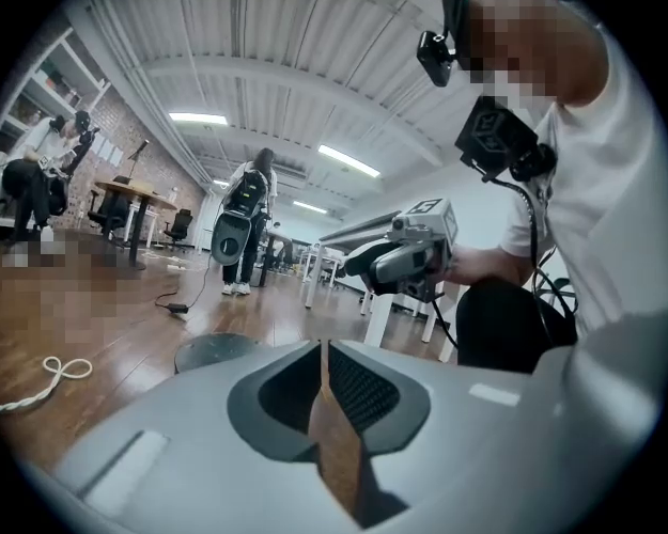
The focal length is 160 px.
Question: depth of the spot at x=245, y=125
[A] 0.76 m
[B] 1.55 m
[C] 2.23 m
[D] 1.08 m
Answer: [C]

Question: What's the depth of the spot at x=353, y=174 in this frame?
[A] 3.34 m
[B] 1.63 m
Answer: [A]

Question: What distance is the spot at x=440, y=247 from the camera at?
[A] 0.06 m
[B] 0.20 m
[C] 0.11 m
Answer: [B]

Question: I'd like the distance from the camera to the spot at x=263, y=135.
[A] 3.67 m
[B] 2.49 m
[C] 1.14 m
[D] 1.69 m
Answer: [B]

